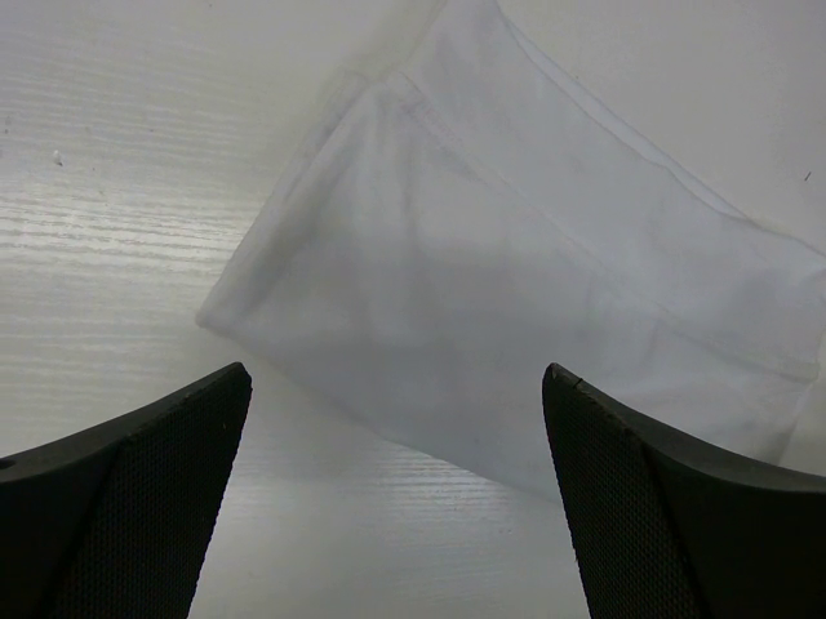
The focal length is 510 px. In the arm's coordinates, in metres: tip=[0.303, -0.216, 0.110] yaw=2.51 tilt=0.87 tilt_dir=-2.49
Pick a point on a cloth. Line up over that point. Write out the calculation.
Cloth: at (471, 228)
Where the gripper would land: (335, 336)
Gap right in the image ≈ 0.068 m
Gap up in the image ≈ 0.054 m
Image right, in the arm's axes = (cos(yaw), sin(yaw)) = (cos(2.51), sin(2.51)) = (-0.807, 0.590)
Image up, in the arm's axes = (-sin(yaw), cos(yaw)) = (-0.590, -0.807)
Move = gap right × image right + gap up × image up = 0.068 × (-0.807, 0.590) + 0.054 × (-0.590, -0.807) = (-0.087, -0.003) m
New position = tip + move = (0.303, -0.216) + (-0.087, -0.003) = (0.216, -0.219) m
Length of the move = √((-0.087)² + (-0.003)²) = 0.087 m
Already lined up (within 0.02 m)? 0.087 ≥ 0.02, so no
